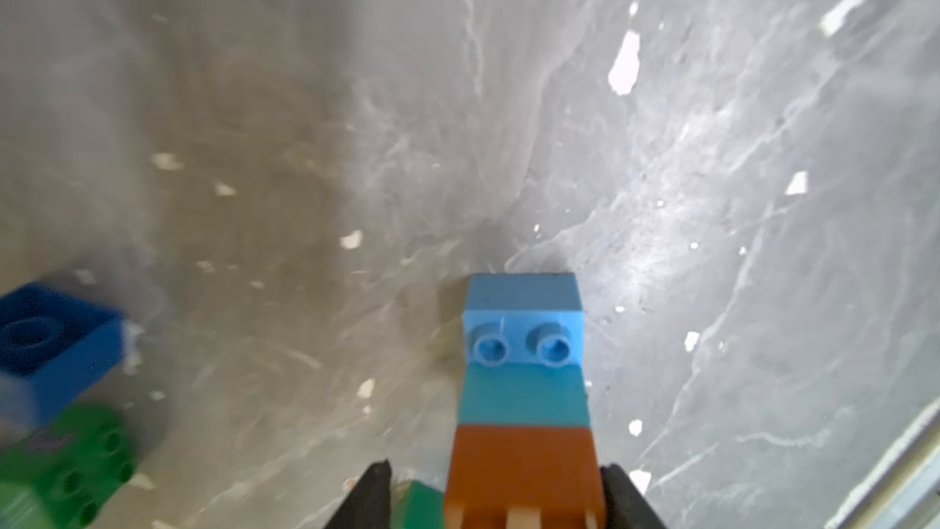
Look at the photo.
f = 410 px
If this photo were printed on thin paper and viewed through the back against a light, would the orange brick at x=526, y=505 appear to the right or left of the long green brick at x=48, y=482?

left

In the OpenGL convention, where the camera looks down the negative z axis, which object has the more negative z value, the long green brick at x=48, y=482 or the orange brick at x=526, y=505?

the long green brick

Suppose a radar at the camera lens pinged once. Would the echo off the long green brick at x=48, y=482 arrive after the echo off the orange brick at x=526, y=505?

yes

